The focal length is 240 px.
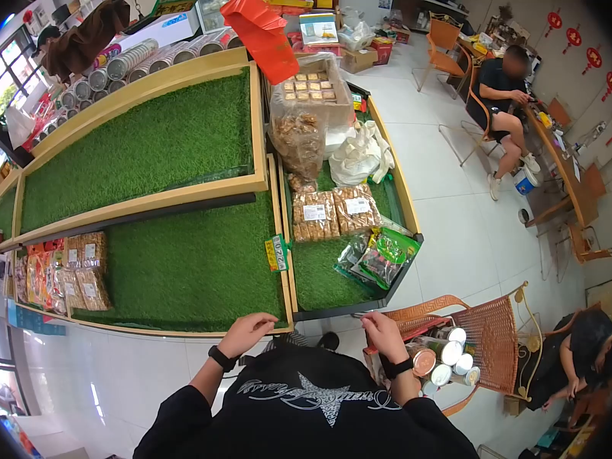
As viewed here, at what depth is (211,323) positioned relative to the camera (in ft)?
2.408

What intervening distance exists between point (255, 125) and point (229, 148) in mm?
82

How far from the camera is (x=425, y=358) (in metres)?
0.601

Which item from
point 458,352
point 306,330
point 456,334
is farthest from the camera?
point 306,330

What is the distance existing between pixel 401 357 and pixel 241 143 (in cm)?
55.2

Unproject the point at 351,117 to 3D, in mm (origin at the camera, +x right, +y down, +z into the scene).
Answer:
(209, -504, 958)

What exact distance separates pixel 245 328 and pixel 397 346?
1.014 ft

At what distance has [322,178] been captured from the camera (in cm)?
100.9

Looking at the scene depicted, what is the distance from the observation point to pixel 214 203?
0.474m

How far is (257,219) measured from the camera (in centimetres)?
83.0

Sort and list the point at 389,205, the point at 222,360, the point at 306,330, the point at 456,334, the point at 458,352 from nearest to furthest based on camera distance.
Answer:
the point at 222,360, the point at 458,352, the point at 456,334, the point at 389,205, the point at 306,330

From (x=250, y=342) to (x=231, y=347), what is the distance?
4.0 cm

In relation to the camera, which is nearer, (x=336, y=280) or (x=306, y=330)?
(x=336, y=280)

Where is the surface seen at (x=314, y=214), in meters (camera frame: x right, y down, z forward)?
(0.032, -0.058, 0.880)

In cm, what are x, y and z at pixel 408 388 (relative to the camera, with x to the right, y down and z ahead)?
(20.5, 31.8, 35.4)

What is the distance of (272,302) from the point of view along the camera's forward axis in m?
0.773

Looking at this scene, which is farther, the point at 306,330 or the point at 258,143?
the point at 306,330

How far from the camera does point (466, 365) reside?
1.973ft

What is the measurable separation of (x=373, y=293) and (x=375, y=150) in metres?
0.583

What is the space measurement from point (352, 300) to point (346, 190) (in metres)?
0.433

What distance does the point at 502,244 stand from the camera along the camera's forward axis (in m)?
1.503

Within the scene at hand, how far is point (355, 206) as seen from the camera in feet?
2.928

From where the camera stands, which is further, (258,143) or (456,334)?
(456,334)
